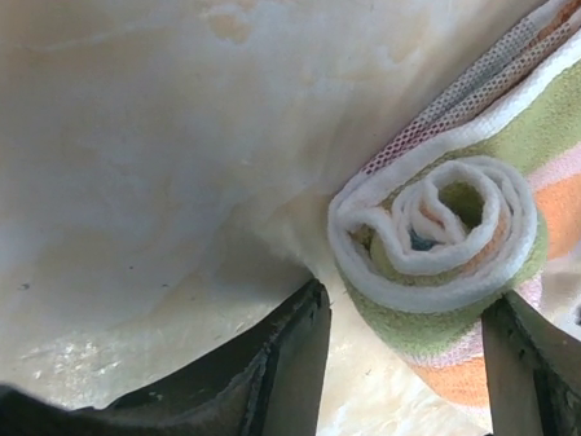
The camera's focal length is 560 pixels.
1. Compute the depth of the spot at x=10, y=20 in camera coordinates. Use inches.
Around 3.2 inches.
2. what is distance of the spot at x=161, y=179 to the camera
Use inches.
The depth is 4.2 inches.
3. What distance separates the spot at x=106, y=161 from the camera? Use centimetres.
About 10.0 centimetres from the camera.
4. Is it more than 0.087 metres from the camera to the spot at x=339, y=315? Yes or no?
Yes.
